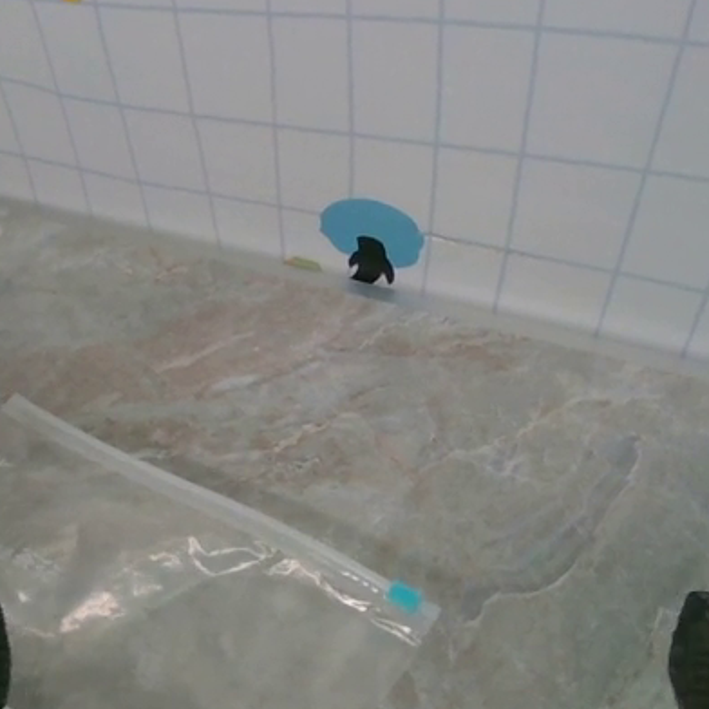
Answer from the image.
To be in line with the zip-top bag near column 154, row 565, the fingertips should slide 10 centimetres left.
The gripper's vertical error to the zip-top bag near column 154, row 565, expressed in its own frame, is 19 centimetres down.
